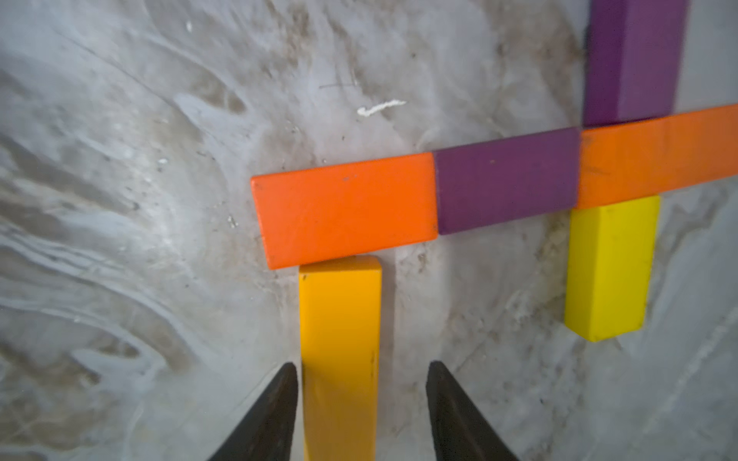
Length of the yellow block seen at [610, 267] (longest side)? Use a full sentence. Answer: Based on the photo, the length of the yellow block seen at [610, 267] is estimated at 5.9 centimeters.
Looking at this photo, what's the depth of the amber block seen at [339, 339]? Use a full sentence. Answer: Relative to the camera, the amber block seen at [339, 339] sits at a depth of 9.5 centimeters.
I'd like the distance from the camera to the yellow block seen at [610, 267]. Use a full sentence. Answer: From the viewpoint of this photo, the yellow block seen at [610, 267] is 11.2 centimeters away.
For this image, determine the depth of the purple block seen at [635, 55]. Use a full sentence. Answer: Judging by eye, the purple block seen at [635, 55] is 9.3 centimeters from the camera.
